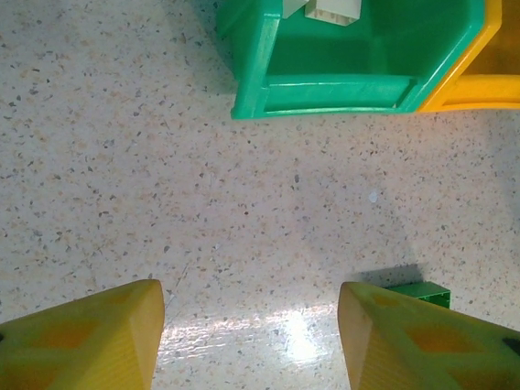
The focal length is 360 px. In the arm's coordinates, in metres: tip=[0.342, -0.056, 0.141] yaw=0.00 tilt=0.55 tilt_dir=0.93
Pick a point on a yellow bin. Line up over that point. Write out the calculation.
Yellow bin: pixel (494, 76)
Where the gripper would land: (177, 219)
Gap right in the picture ≈ 0.195 m
Gap up in the picture ≈ 0.089 m
Picture right, in the arm's axes = (cos(yaw), sin(yaw)) = (cos(0.00), sin(0.00)) = (1.000, 0.000)
Picture up, in the arm's axes = (-sin(yaw), cos(yaw)) = (0.000, 1.000)
Move = gap right × picture right + gap up × picture up = 0.195 × (1.000, 0.000) + 0.089 × (0.000, 1.000) = (0.195, 0.089) m
Target = tip + move = (0.342, -0.056) + (0.195, 0.089) = (0.537, 0.033) m
Length of the move = √(0.195² + 0.089²) = 0.214 m
Already lined up (within 0.02 m)? 0.214 ≥ 0.02, so no
